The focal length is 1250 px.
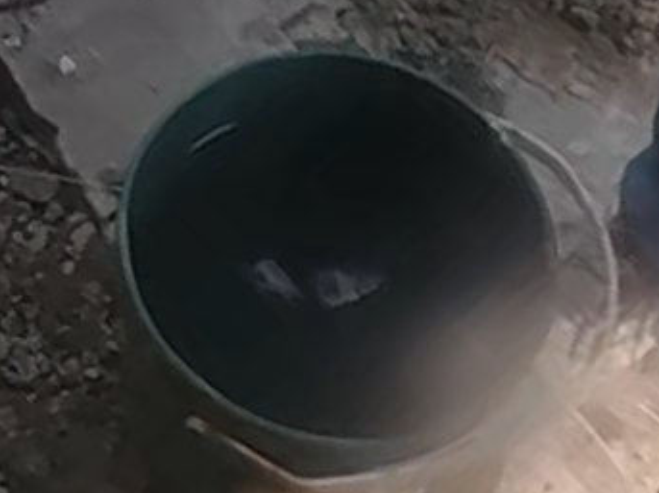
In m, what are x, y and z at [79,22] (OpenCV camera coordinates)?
(-0.158, -0.143, 0.774)

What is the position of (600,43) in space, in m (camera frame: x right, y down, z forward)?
(0.224, -0.173, 1.109)

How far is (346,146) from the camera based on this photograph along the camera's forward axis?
521 millimetres

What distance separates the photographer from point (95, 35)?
77.2cm

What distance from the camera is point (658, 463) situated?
968mm

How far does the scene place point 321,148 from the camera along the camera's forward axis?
522mm

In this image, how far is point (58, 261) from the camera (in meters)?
0.726

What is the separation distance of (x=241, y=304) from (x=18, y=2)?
33.4 cm

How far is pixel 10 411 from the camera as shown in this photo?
699 millimetres

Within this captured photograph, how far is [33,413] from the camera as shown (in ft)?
2.298

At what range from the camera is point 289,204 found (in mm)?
528

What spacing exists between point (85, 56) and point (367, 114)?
0.306m

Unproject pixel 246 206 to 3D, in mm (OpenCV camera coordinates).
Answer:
(-35, -17, 525)

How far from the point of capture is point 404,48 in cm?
108.7
